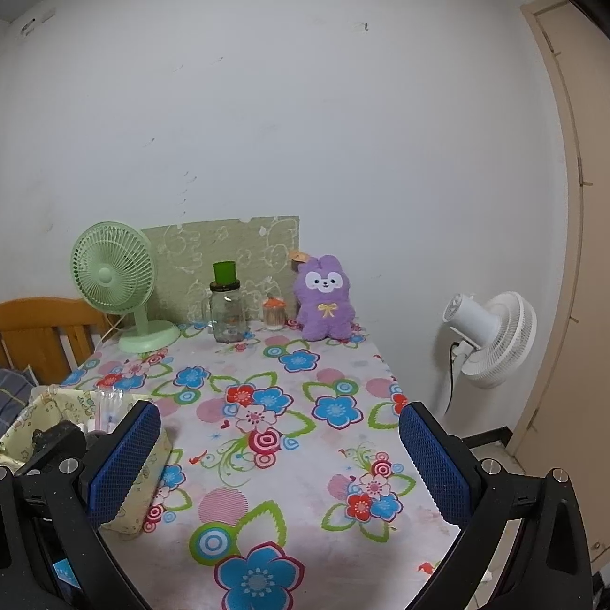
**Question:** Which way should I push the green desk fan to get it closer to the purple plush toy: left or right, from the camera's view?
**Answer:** right

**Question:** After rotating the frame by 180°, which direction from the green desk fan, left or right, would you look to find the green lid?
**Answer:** left

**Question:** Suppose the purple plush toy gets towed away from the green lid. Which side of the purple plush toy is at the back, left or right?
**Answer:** left

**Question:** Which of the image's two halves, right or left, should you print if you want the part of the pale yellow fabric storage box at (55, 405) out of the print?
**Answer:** right

